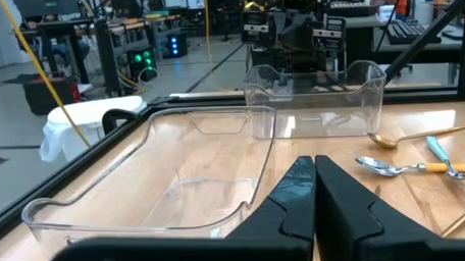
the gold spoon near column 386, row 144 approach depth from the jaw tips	38.7 cm.
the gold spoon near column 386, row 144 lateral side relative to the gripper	Right.
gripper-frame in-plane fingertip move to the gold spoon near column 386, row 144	Right by 15.9 cm and down by 16.4 cm.
